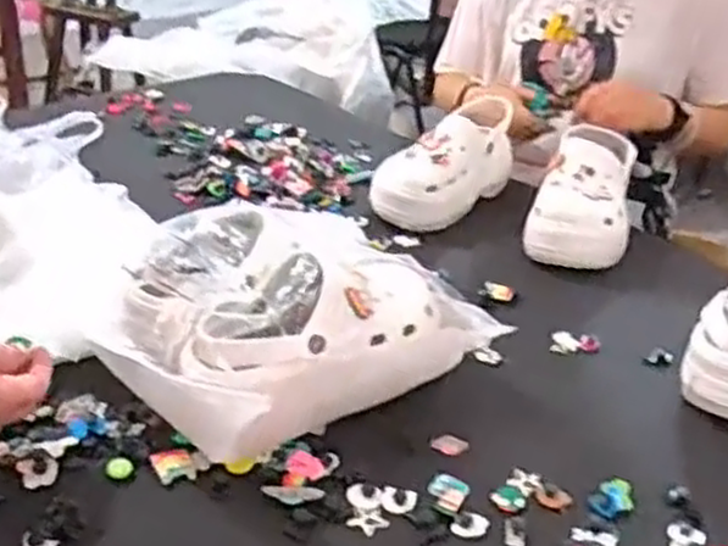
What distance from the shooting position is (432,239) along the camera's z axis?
1063mm

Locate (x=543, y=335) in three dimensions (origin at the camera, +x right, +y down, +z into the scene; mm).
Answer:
(178, 62, 883)

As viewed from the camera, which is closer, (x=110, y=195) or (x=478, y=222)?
(x=110, y=195)

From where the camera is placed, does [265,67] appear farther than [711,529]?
Yes

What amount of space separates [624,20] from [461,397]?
2.571 ft

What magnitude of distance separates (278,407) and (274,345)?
0.165ft

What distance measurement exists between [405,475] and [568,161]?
50.6 cm

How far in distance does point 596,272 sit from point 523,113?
0.36 metres

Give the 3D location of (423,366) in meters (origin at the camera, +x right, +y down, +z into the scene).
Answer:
(0.051, 0.079, 0.754)

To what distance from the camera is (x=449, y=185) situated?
1074 millimetres

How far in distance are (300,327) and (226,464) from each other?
0.12 meters

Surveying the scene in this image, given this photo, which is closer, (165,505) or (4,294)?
(165,505)

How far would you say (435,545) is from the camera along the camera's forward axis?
2.044 feet

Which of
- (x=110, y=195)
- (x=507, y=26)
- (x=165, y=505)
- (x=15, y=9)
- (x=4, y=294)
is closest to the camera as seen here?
(x=165, y=505)

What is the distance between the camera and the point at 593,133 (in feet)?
3.66

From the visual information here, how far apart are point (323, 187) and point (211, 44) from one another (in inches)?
52.50

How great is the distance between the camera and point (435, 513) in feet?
2.11

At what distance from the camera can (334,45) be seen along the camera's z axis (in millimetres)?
2286

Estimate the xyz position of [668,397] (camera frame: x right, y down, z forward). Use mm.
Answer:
(273, 112, 804)

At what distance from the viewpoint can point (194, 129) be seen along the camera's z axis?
52.18 inches

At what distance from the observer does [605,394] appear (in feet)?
2.65

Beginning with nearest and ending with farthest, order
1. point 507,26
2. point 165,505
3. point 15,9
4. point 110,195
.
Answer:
point 165,505 < point 110,195 < point 507,26 < point 15,9

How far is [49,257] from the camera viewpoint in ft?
2.94
